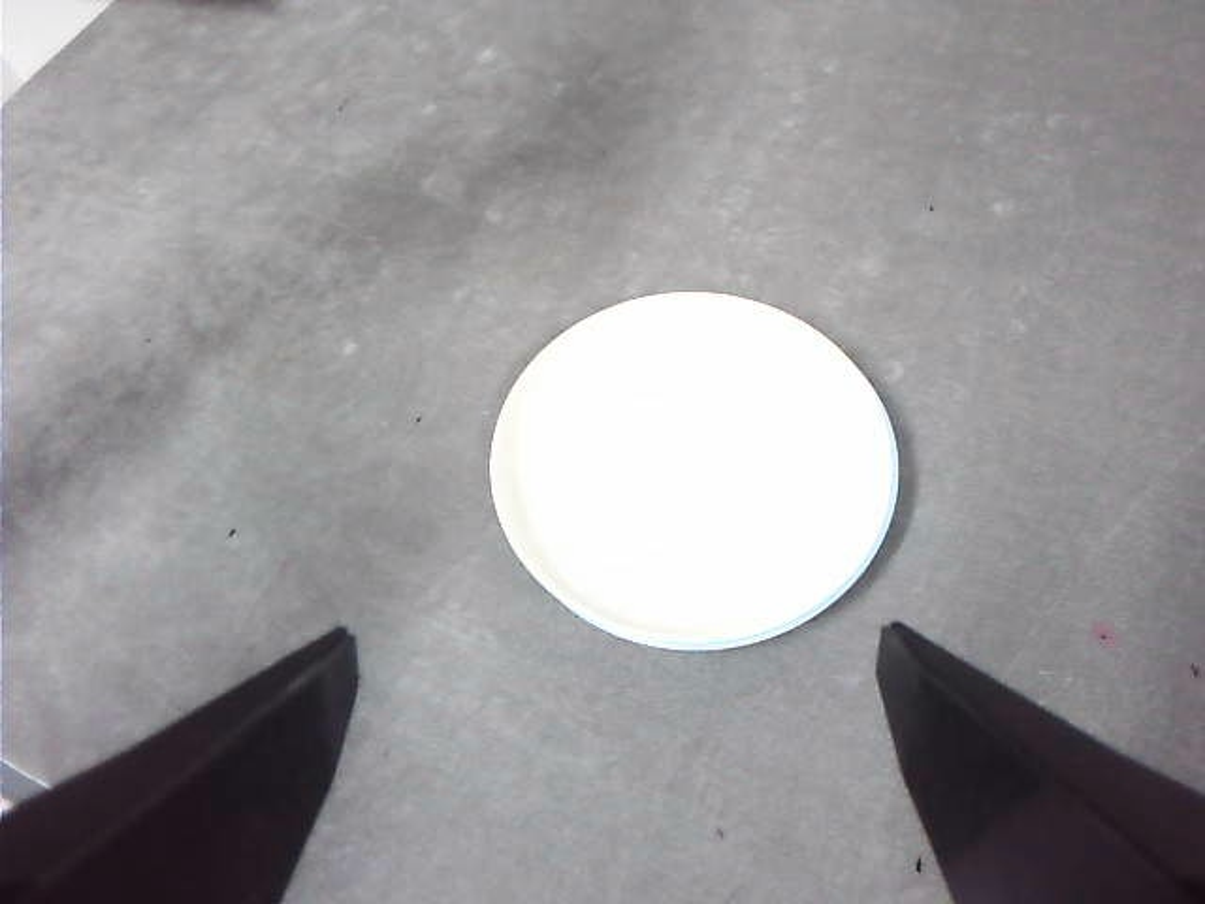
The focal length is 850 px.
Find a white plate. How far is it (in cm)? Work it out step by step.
Location: (691, 456)
Edges: (562, 601), (826, 337)
Apparent span = √((826 - 562)² + (601 - 337)²) = 373 px
Real span ≈ 20.2 cm
Depth = focal length · real span / apparent span = 850 · 20.2 / 373 = 46.0 cm
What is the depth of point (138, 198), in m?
0.65
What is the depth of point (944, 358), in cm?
47.6
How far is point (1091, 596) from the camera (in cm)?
39.6
